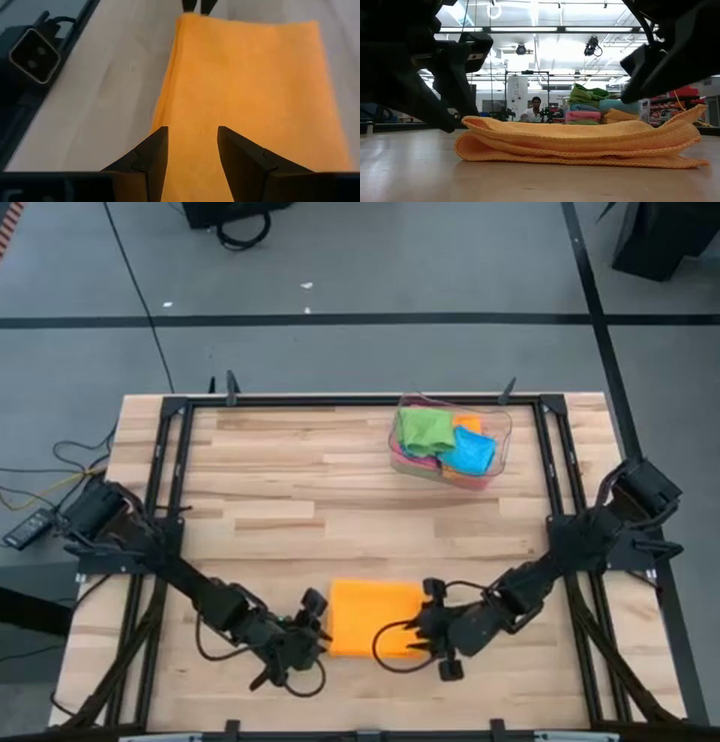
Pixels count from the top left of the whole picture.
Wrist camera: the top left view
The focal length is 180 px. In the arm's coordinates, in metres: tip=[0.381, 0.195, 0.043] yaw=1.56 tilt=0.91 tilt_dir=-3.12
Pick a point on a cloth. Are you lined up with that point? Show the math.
Cloth: at (247, 73)
Going straight down, the gripper lands at: (195, 154)
Error right in the image ≈ 0.056 m
Error up in the image ≈ 0.082 m
Image right, in the arm's axes = (cos(yaw), sin(yaw)) = (cos(1.56), sin(1.56)) = (0.011, 1.000)
Image up, in the arm's axes = (-sin(yaw), cos(yaw)) = (-1.000, 0.011)
Move = error right · image right + error up · image up = 0.056 · (0.011, 1.000) + 0.082 · (-1.000, 0.011) = (-0.081, 0.057) m
Goal = tip + move = (0.381, 0.195) + (-0.081, 0.057) = (0.300, 0.252) m
Length of the move = √((-0.081)² + 0.057²) = 0.099 m
Lined up (within 0.02 m)? 0.099 ≥ 0.02, so no
